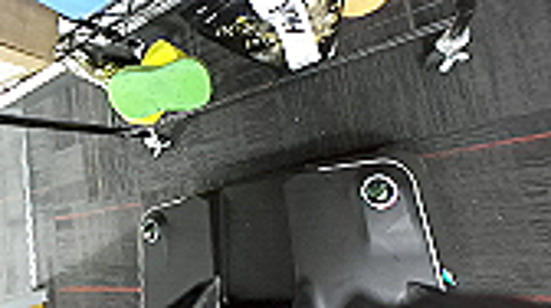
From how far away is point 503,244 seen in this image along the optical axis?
615mm

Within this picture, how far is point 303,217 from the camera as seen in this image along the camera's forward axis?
53.0 centimetres

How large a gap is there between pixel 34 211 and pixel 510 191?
196.6cm

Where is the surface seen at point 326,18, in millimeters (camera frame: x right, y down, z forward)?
(98, -231, 474)

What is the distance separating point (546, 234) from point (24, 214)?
2.057 meters

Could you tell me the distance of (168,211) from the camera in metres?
0.698

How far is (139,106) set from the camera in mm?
665

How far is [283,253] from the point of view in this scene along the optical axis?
570mm

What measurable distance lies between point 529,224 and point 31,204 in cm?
199.6

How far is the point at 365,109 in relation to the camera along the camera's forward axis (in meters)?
0.759

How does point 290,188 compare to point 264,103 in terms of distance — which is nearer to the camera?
point 290,188

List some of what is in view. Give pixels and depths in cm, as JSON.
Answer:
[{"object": "caster", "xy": [454, 40], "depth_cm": 58.2}, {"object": "dark carpet floor", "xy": [510, 90], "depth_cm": 62.0}]

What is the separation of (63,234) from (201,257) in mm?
1115

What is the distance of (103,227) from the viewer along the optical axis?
1.232 m

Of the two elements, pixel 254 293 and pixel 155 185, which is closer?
pixel 254 293

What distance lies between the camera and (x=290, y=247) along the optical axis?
56.5 cm

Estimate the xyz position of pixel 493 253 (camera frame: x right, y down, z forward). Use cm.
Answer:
(49.5, 21.4, 62.3)

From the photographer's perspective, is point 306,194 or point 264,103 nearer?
point 306,194
